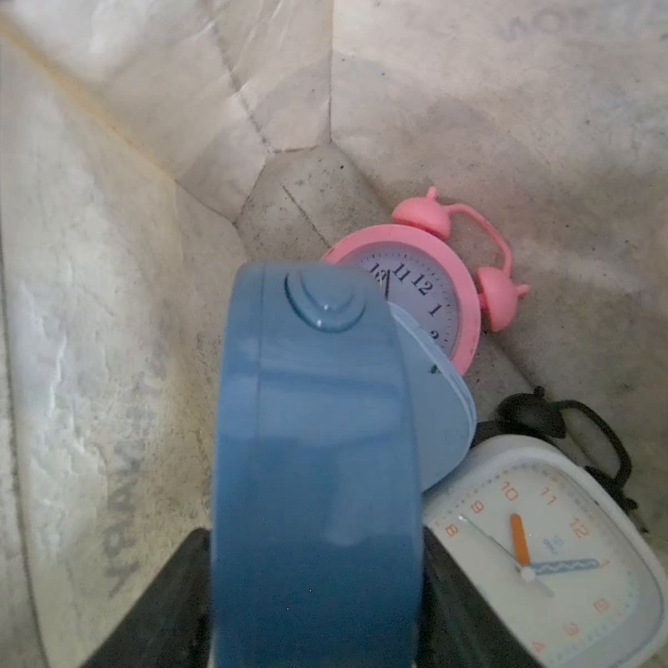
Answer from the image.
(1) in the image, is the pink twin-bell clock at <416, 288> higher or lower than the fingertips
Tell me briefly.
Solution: The pink twin-bell clock at <416, 288> is higher in the image.
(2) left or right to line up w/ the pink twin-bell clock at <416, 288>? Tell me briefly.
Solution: Going by the photo, right.
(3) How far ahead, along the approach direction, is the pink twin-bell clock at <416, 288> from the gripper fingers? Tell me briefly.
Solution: 14.4cm from the fingertips.
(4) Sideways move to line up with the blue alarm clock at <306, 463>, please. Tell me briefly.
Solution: From here, 0.1cm to the left.
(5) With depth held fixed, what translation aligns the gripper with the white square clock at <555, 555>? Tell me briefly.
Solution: Translate 10.7cm to the right and 6.7cm down.
